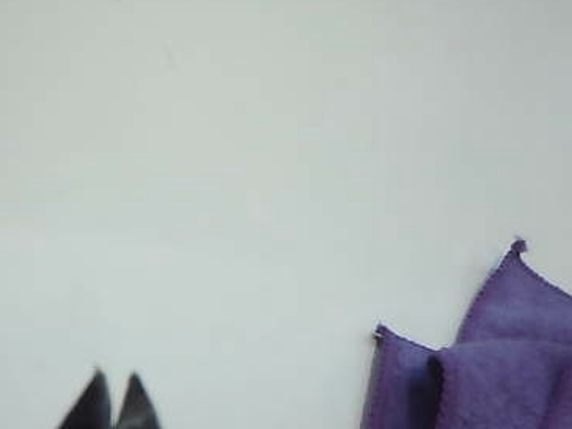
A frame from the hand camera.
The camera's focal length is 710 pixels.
Prompt: The cloth near 550,398: how far in front of the fingers, along the direction the hand points, in meters?
Response: 0.102 m ahead.

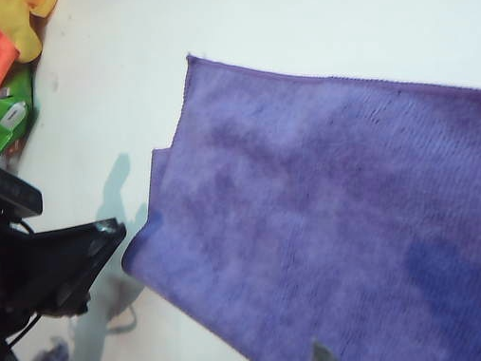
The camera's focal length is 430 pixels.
Prompt: The cloth near 350,214: how far in front of the fingers, along the direction the hand points, in meters?
Response: 0.112 m ahead.

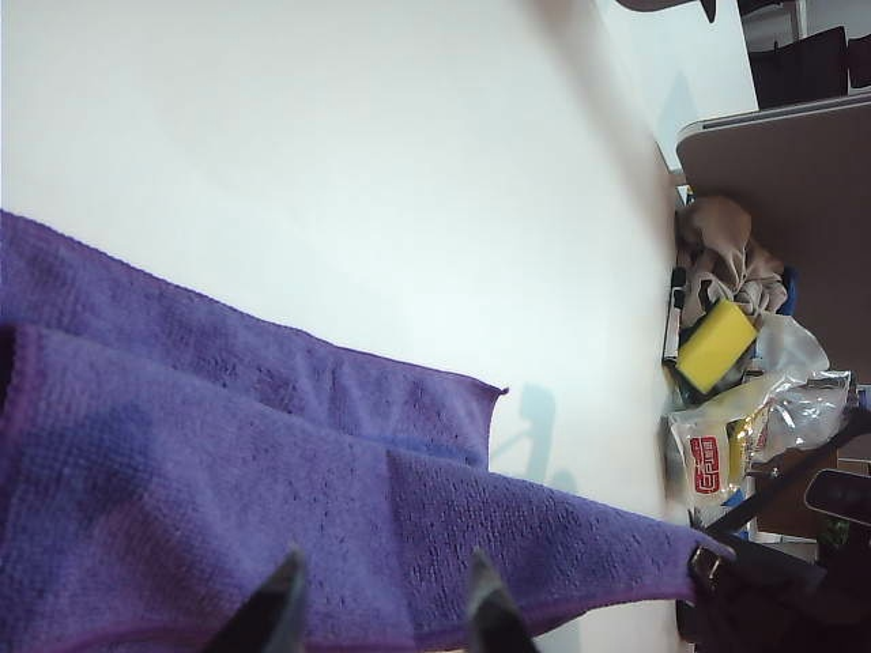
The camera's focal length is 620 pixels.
Prompt: The cloth near 61,285: how far in front of the fingers, along the direction the hand points, in meters?
Response: 0.087 m ahead.

